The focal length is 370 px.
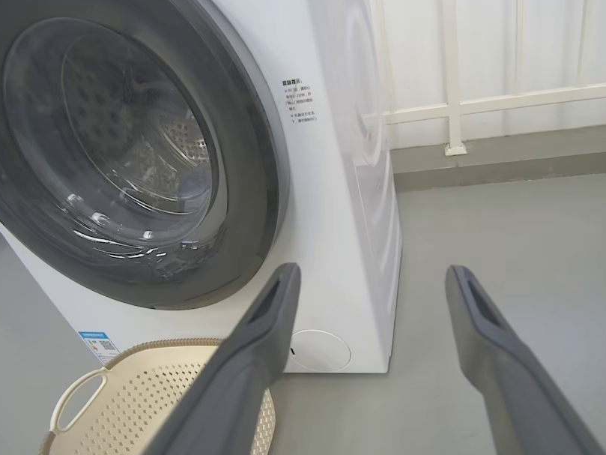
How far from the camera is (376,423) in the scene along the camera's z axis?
53.9cm

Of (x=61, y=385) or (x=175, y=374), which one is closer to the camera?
(x=175, y=374)

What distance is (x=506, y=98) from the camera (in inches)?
39.05

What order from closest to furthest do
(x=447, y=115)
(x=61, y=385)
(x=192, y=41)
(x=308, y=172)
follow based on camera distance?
(x=192, y=41) → (x=308, y=172) → (x=61, y=385) → (x=447, y=115)

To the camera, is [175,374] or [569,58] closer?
[175,374]

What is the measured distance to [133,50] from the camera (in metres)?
0.418

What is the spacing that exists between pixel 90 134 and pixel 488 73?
0.996 metres

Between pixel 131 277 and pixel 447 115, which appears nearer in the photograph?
pixel 131 277

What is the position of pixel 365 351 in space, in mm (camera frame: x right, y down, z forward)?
(98, 190, 564)

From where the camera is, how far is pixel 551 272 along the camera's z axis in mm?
695

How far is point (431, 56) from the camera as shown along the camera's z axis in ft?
3.236

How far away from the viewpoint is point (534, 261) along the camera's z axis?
2.421 feet

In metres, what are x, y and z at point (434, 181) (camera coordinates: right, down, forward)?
(0.401, -0.142, 1.075)

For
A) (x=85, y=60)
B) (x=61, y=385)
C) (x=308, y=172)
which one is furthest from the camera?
(x=61, y=385)

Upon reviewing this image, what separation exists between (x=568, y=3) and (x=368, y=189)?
884 millimetres

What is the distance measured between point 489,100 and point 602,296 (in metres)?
0.648

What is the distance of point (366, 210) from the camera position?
0.504 metres

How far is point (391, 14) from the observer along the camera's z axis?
37.76 inches

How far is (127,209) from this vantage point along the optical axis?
24.00 inches

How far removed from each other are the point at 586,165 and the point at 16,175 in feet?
4.181

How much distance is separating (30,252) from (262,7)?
0.548 m

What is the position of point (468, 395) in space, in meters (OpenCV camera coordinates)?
(0.249, 0.254, 0.530)

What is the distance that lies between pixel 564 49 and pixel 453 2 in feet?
1.170
